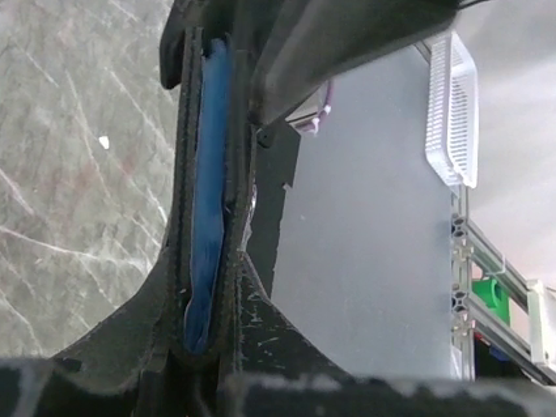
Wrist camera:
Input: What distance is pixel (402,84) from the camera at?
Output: 85.0 centimeters
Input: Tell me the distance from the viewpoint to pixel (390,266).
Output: 70.6 centimeters
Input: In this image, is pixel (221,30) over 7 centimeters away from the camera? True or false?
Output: true
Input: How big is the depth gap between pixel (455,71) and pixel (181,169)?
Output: 85.2 centimeters
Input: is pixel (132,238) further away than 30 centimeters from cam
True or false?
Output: true
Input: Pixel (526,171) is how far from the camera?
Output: 163.9 centimeters
